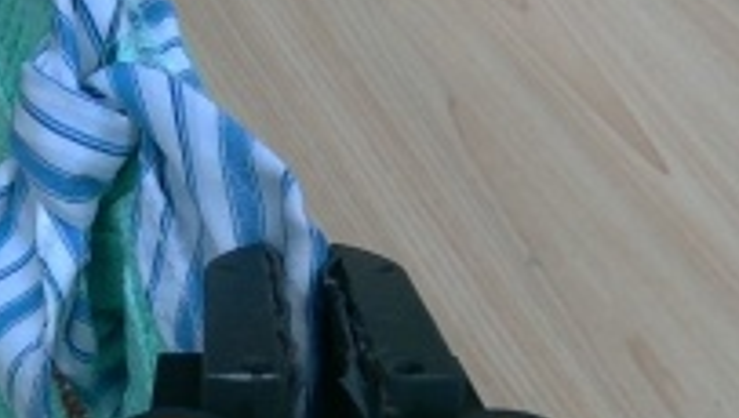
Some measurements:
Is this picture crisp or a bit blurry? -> A bit blurry
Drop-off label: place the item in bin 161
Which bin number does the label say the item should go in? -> Bin 161
Depth to the knot at column 89, row 114, please. Roughly is fine. -> 9 centimeters
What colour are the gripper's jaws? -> The gripper's jaws are black.
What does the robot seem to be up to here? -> Handling a knotted piece of fabric
